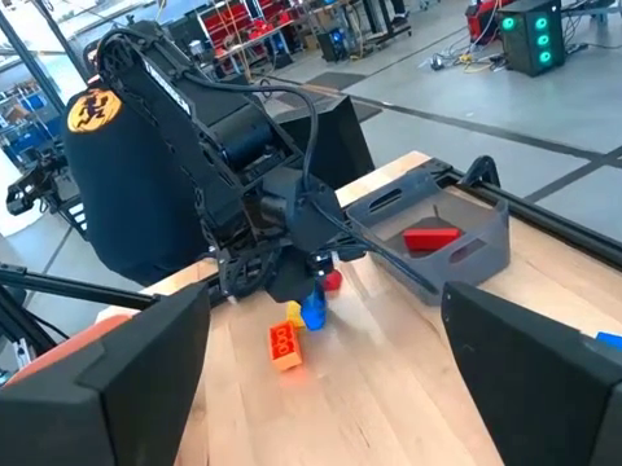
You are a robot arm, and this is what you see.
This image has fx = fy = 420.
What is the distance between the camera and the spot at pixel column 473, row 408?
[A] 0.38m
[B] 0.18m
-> [A] 0.38m
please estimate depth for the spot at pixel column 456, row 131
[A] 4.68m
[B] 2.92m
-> [B] 2.92m
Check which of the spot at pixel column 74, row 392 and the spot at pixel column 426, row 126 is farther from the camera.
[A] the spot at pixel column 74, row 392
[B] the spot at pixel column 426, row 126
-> [B] the spot at pixel column 426, row 126
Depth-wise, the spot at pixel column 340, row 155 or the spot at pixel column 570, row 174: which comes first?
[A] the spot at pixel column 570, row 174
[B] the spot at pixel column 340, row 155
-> [A] the spot at pixel column 570, row 174
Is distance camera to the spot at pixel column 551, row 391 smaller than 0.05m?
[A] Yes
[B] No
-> [B] No
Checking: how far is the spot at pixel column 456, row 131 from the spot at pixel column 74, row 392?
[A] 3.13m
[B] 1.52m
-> [A] 3.13m
